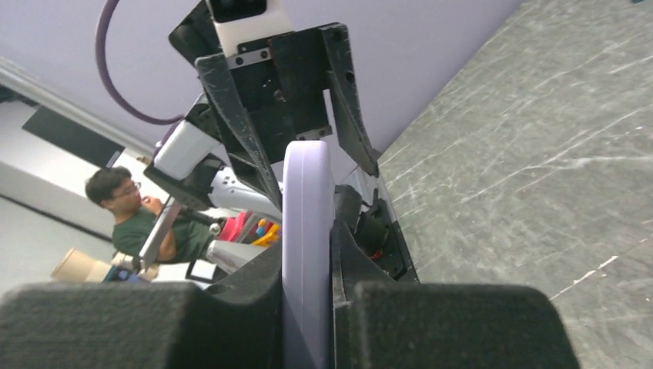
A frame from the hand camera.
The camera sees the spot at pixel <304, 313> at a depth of 8 cm.
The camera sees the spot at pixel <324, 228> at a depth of 9 cm.
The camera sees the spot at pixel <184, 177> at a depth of 55 cm.
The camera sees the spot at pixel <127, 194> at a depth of 171 cm.
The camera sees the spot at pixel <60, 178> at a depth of 280 cm.
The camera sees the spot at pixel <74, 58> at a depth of 69 cm.
